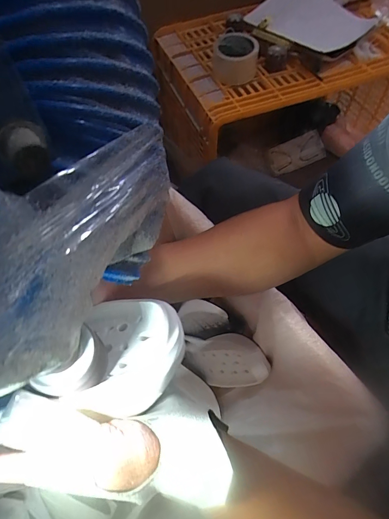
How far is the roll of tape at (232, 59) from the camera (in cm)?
70.8
